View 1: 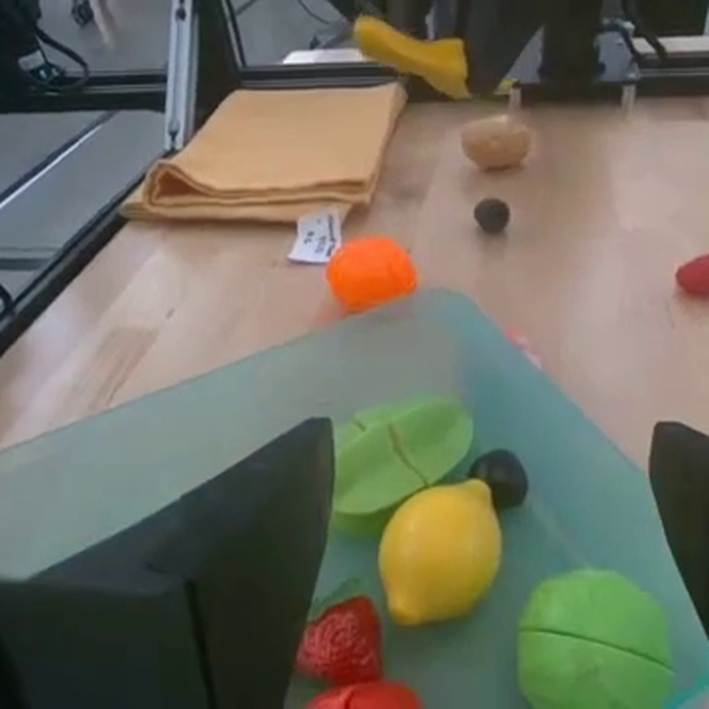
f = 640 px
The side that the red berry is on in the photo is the right.
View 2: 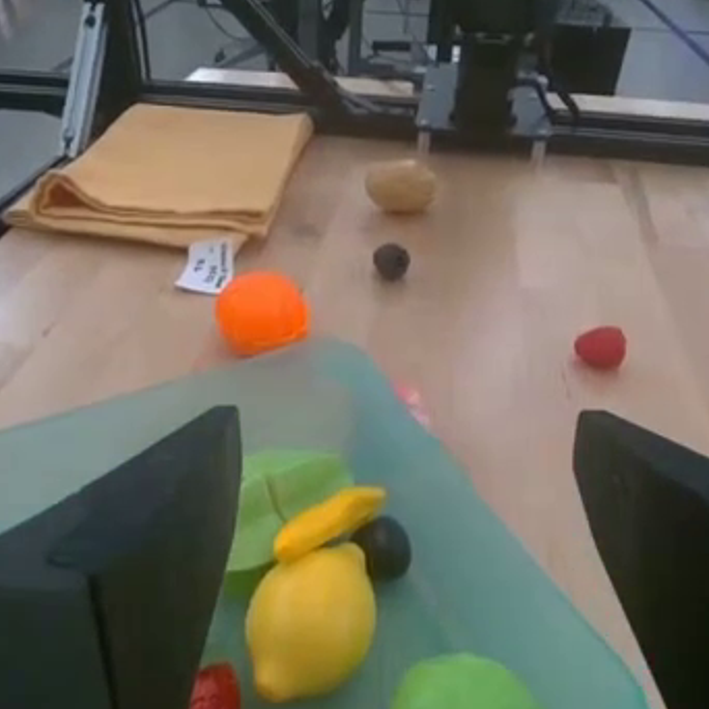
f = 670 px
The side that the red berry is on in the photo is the left.
